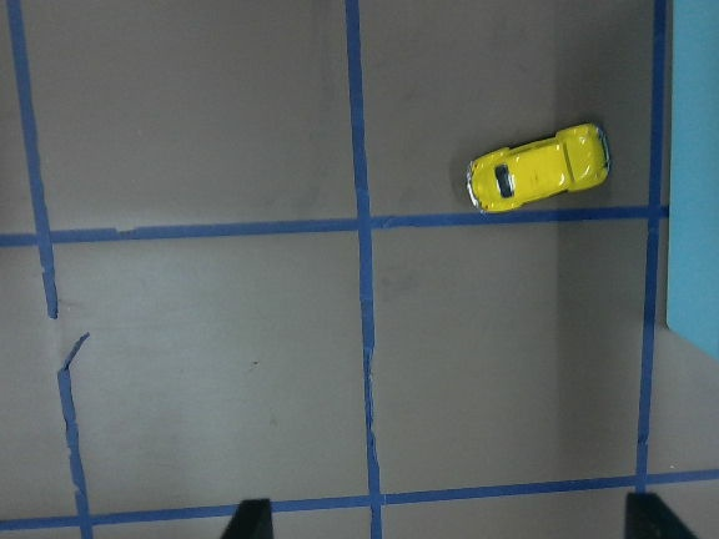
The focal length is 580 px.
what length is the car about 112 mm
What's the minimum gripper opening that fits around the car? about 43 mm
